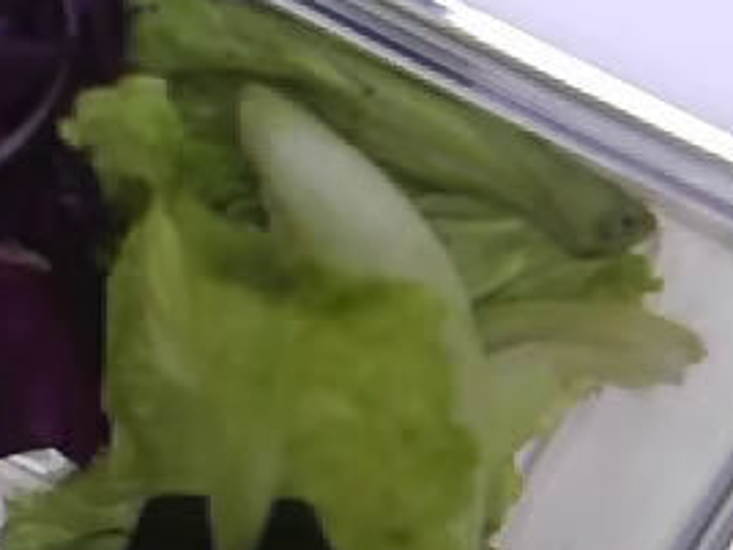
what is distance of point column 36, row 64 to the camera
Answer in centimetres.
14.9 centimetres
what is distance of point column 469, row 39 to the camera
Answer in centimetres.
16.8 centimetres
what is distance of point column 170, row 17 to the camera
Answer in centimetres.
15.9 centimetres
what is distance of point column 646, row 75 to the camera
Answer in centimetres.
18.6 centimetres
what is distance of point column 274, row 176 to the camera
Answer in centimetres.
15.9 centimetres
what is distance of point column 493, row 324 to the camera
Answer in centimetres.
16.9 centimetres
